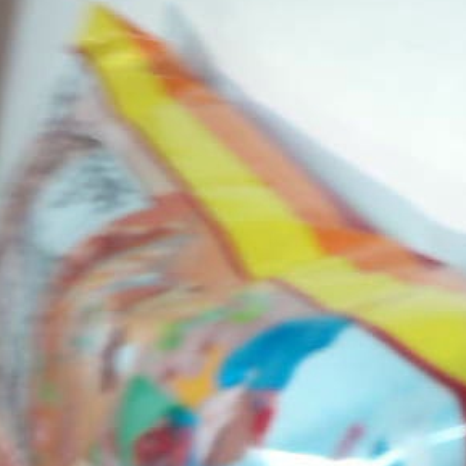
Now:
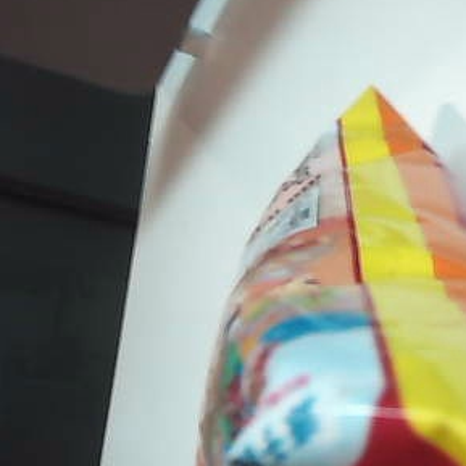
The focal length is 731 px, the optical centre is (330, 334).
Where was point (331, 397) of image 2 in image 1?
moved
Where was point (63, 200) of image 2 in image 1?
out of view
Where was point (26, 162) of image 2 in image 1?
out of view
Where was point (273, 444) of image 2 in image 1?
moved
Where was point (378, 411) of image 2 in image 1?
moved
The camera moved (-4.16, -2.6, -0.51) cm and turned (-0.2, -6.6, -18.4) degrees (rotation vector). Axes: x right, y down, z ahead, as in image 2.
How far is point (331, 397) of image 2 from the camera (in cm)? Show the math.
In image 1: it moved, so can't triangulate
Depth by eye ~ 7.2 cm
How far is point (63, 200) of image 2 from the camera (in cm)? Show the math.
In image 1: out of view, so can't triangulate
Depth by eye ~ 289.8 cm
